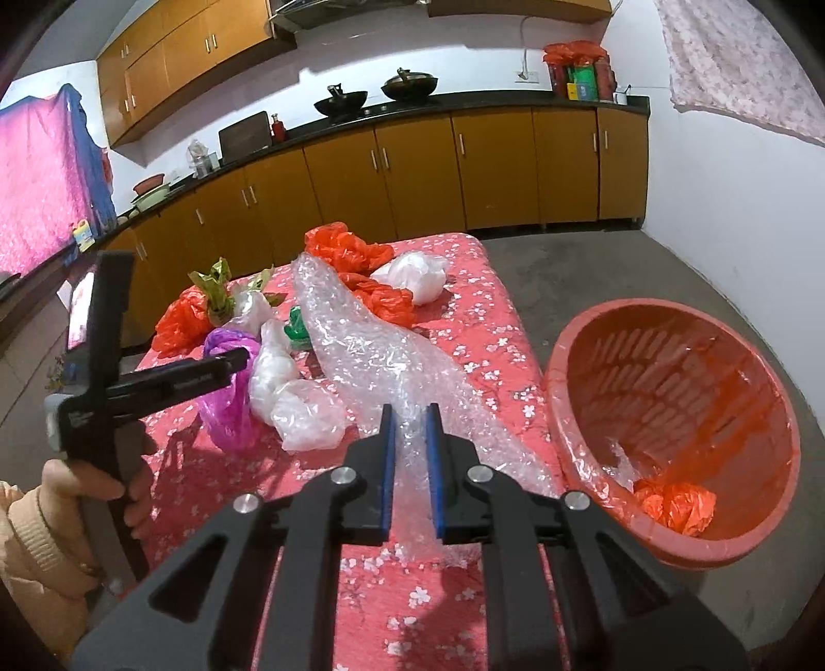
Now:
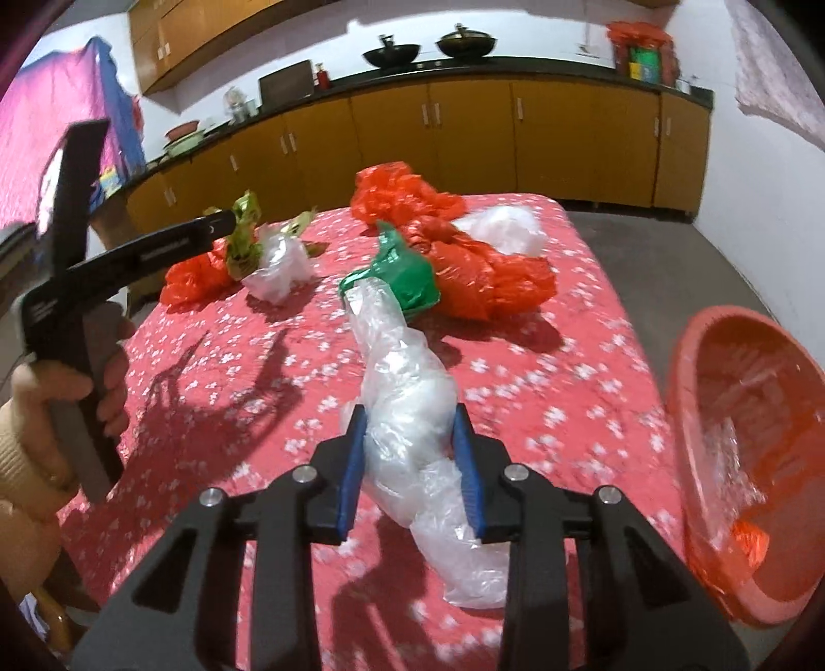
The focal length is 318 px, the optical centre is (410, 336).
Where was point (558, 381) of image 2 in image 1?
hidden
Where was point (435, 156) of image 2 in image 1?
[387, 199]
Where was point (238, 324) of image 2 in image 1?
hidden
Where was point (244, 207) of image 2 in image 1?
[219, 271]
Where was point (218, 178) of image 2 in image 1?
[186, 232]
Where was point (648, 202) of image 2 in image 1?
[594, 216]
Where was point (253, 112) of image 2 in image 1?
[215, 165]
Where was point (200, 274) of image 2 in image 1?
[186, 324]
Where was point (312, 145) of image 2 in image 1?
[271, 196]
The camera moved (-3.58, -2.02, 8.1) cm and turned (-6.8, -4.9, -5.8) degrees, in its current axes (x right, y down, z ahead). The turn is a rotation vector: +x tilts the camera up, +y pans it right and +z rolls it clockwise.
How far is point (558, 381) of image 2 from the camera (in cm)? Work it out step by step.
Match in image 1: hidden, so can't triangulate
Depth by eye ~ 16.8 cm
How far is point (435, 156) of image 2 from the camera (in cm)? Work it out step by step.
Match in image 1: (387, 199)
Lens distortion: too large to triangulate
Depth by eye ~ 135.6 cm
